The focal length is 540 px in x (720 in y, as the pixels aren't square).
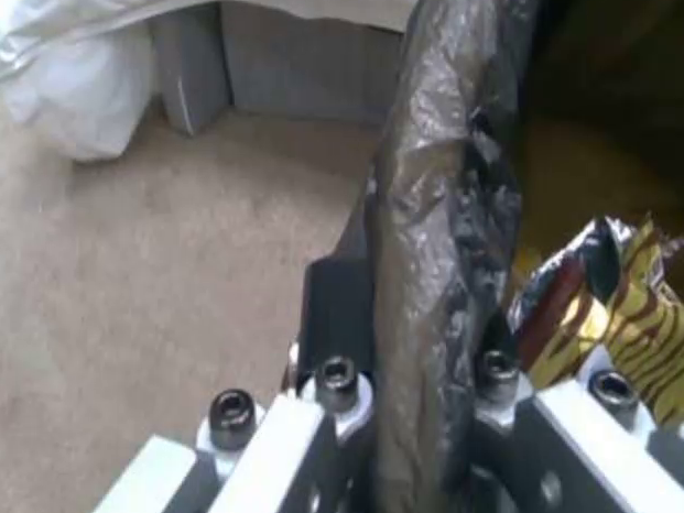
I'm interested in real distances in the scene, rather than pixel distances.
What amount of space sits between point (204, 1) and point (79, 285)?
0.338 metres

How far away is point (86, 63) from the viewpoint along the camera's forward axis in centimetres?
72.6

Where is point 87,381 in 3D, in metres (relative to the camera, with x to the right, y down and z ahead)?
(-0.304, 0.111, 0.644)

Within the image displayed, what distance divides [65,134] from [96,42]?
0.373ft

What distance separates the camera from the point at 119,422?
24.28 inches

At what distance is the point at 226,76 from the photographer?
34.36 inches

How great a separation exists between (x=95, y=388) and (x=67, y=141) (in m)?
0.292

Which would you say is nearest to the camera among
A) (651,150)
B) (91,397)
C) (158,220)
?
(651,150)

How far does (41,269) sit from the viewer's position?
2.391ft

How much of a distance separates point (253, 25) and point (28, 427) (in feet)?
1.659

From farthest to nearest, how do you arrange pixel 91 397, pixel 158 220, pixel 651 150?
pixel 158 220, pixel 91 397, pixel 651 150

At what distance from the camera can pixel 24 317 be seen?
27.14 inches

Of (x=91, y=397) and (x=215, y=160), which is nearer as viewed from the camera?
(x=91, y=397)

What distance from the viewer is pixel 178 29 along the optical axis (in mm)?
776

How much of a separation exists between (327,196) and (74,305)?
0.363 meters

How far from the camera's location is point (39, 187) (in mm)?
808

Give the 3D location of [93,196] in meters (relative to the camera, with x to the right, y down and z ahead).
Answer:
(-0.374, -0.068, 0.801)

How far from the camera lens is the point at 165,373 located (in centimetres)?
64.9

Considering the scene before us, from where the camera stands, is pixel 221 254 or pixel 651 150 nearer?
pixel 651 150

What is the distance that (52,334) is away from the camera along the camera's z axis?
67.8cm

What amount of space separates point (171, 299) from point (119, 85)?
0.263 metres

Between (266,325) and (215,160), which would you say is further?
(215,160)

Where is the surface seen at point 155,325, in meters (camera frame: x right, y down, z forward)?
(-0.236, 0.065, 0.684)
